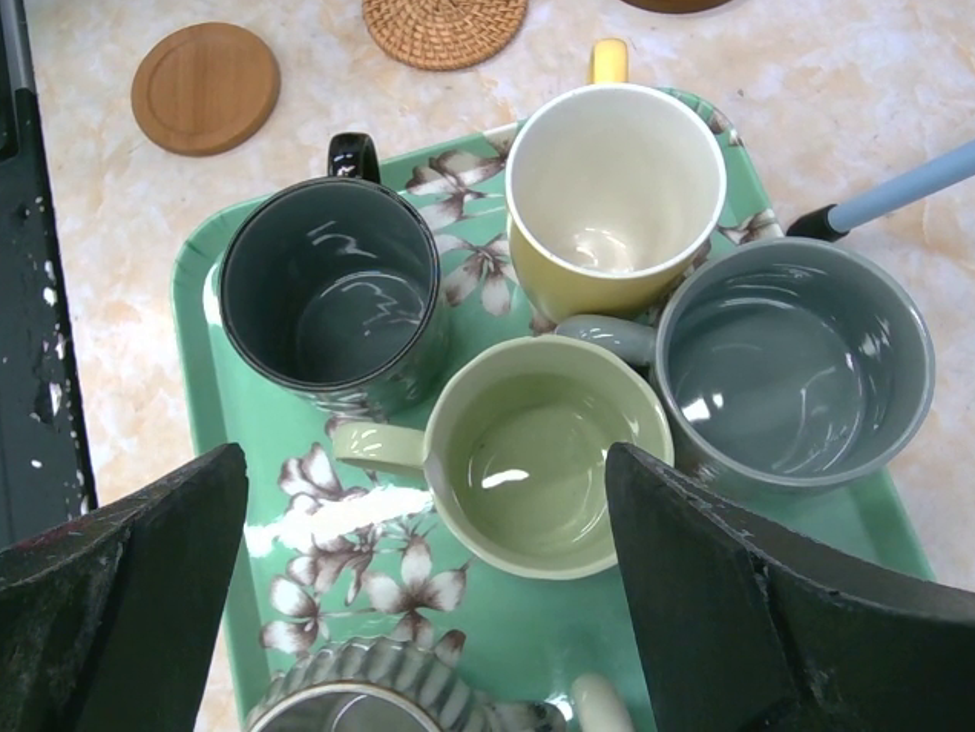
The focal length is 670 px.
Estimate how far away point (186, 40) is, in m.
0.403
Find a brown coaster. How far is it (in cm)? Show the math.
Pixel: (206, 86)
Endpoints: (153, 141), (257, 37)
Span in the image = sqrt((257 - 153)**2 + (141 - 37)**2) = 147 px
Physical span ~ 8.9 cm
Depth = focal length * physical span / span in the image = 670 * 8.9 / 147 = 40.6 cm
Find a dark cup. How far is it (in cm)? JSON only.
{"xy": [327, 298], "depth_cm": 34.0}
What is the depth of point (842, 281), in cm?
24.2
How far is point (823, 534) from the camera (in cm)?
30.3
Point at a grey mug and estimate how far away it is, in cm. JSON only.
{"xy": [788, 355], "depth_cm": 29.9}
